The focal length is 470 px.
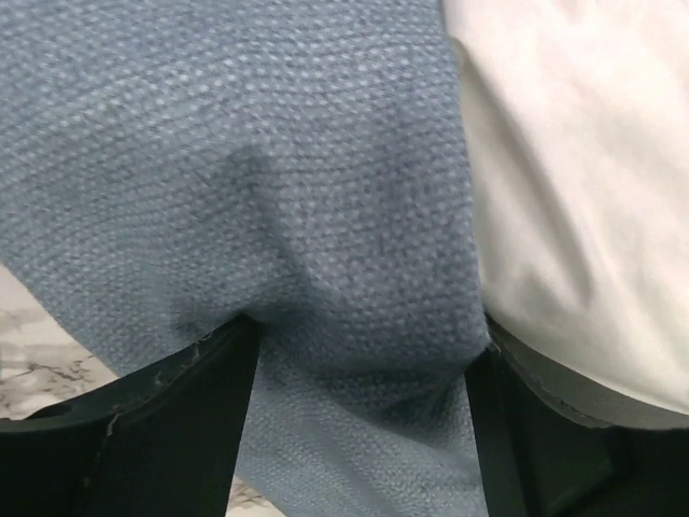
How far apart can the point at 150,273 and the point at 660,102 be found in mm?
138

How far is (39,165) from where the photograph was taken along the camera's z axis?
0.367 feet

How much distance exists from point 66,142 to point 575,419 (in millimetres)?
116

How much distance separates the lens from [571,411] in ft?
0.230

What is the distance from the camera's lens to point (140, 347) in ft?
0.461

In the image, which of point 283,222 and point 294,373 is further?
point 294,373

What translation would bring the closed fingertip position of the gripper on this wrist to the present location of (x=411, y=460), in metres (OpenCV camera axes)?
(0.016, 0.047, 0.003)

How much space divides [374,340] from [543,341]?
0.051 metres

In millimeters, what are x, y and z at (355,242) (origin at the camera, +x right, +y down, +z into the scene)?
(3, -4, 108)

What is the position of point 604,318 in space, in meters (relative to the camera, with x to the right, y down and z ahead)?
(0.069, 0.016, 0.117)

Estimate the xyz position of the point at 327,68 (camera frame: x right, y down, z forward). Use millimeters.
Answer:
(-3, -41, 103)

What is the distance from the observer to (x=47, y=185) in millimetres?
114

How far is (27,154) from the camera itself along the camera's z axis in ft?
0.364

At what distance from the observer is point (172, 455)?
0.088 m

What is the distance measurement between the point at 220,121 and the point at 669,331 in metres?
0.127

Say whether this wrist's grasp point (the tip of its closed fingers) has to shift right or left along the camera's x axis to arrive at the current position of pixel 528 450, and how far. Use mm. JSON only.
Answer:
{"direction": "right", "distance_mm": 27}

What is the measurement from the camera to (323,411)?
0.475 feet

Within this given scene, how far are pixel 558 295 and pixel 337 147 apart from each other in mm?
69

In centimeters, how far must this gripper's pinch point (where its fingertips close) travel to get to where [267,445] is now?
5.4

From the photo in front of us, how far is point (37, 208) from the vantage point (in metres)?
0.117

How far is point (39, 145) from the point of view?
0.110 m

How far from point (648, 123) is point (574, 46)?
0.088 feet

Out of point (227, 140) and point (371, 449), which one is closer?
point (227, 140)

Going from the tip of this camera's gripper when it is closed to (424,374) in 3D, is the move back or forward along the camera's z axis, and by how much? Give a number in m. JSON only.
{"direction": "back", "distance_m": 0.028}

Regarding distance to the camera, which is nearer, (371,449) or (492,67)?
(492,67)
